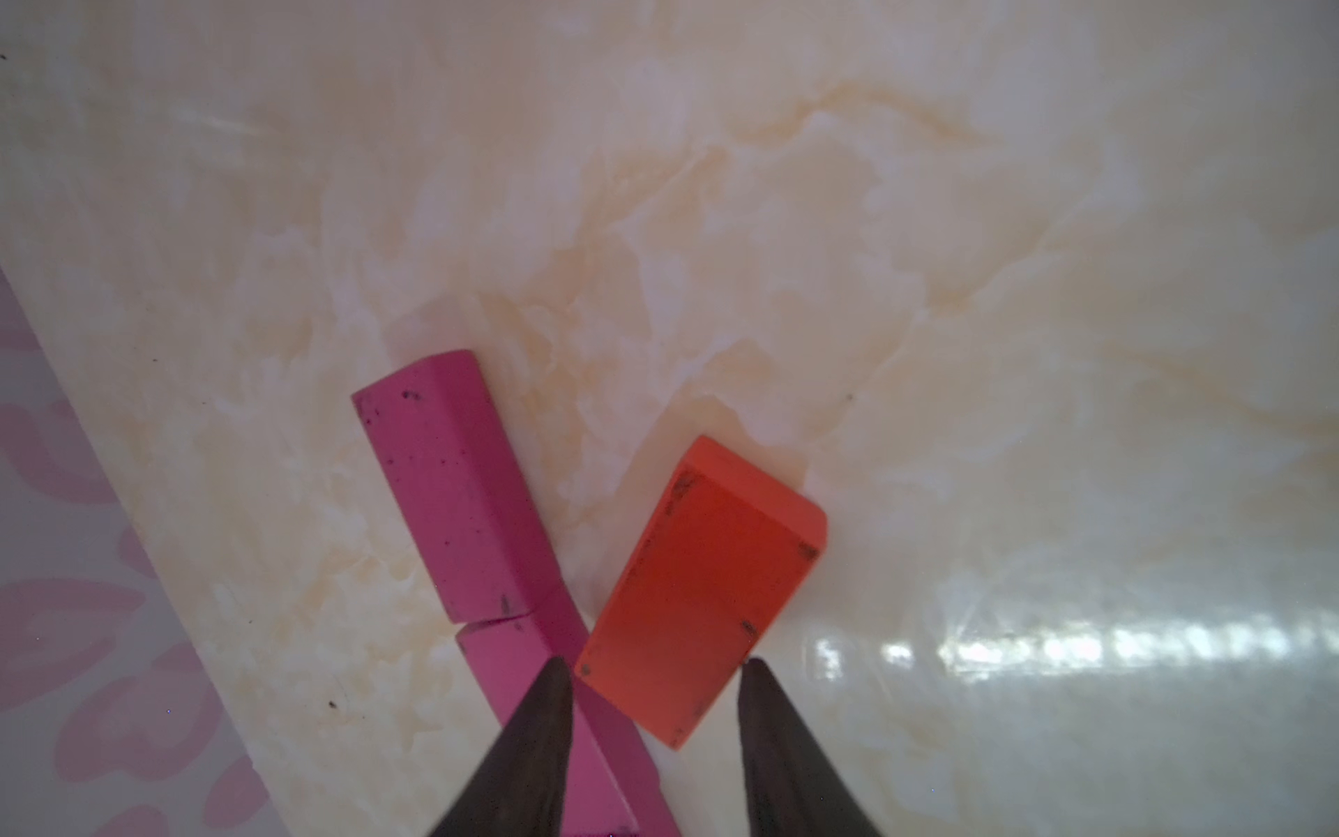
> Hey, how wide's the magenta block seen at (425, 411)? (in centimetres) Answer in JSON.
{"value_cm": 3.1}
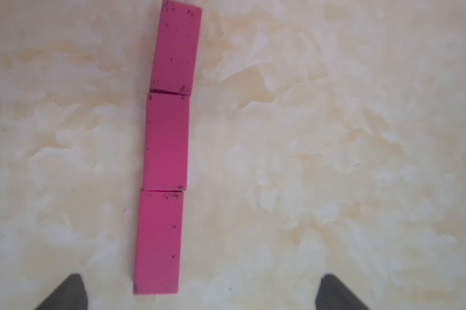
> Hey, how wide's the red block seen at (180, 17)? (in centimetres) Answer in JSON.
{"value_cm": 2.8}
